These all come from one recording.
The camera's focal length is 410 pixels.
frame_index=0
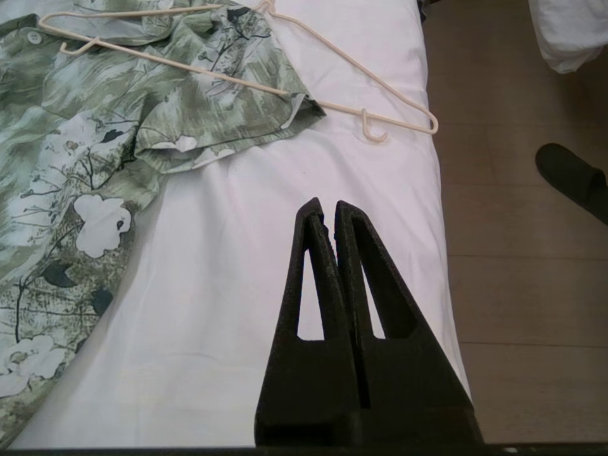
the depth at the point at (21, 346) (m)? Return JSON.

{"value_m": 0.261}

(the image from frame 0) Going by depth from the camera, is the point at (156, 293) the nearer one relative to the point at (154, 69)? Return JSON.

{"value": true}

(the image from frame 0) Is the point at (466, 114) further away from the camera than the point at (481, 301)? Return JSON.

{"value": true}

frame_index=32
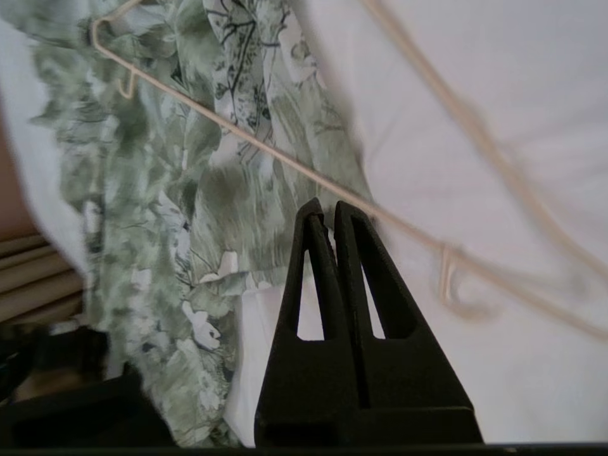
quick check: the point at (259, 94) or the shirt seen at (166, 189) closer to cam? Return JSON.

{"value": "point at (259, 94)"}

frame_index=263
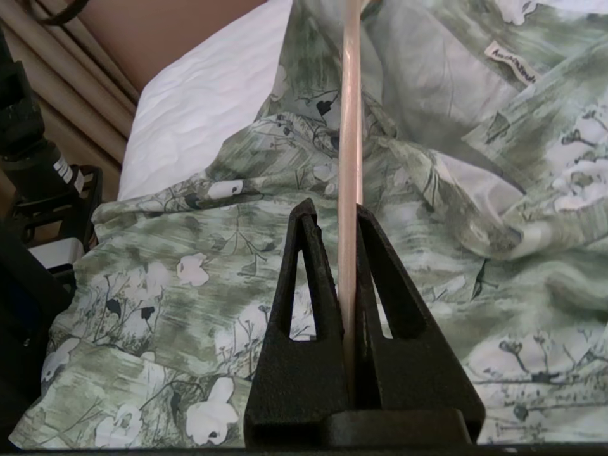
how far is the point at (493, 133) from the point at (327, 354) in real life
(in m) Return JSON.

{"value_m": 0.263}

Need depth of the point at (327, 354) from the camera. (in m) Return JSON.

{"value_m": 0.081}

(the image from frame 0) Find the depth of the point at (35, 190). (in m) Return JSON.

{"value_m": 0.337}

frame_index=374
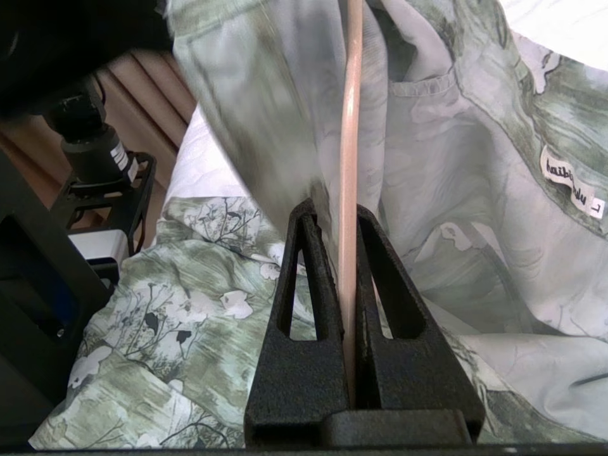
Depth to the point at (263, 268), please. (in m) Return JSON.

{"value_m": 0.400}

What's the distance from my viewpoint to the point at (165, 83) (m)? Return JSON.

{"value_m": 1.590}

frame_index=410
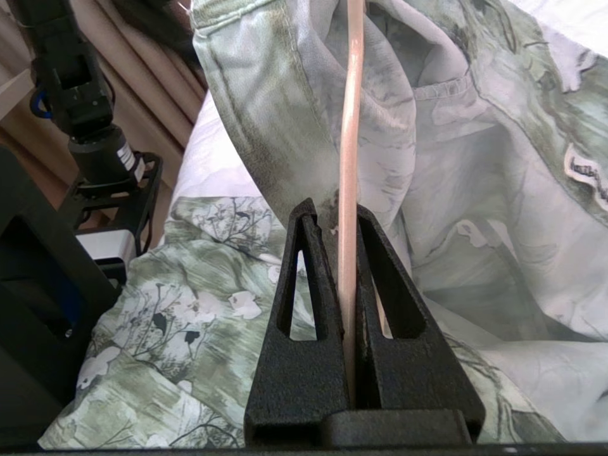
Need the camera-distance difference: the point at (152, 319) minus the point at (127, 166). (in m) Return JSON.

{"value_m": -0.245}

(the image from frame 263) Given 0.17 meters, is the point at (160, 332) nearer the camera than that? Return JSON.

{"value": false}

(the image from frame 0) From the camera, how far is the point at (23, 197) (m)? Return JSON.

{"value_m": 0.333}

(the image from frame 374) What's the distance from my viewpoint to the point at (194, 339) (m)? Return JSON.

{"value_m": 0.384}

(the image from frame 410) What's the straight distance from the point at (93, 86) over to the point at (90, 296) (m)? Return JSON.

{"value_m": 0.310}

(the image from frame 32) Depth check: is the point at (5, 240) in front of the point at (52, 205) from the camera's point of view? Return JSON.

{"value": false}

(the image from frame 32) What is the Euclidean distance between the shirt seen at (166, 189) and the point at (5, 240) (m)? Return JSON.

{"value_m": 1.642}

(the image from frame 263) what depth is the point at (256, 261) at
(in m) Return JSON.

{"value_m": 0.389}

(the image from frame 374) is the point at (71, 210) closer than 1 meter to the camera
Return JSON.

{"value": true}

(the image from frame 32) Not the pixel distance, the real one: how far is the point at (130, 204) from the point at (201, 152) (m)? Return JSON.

{"value_m": 0.204}

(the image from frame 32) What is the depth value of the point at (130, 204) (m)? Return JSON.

{"value_m": 0.445}

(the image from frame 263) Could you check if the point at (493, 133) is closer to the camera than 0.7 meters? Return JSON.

{"value": true}

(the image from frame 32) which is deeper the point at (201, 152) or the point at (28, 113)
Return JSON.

{"value": "point at (28, 113)"}

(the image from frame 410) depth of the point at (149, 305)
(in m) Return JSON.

{"value_m": 0.430}

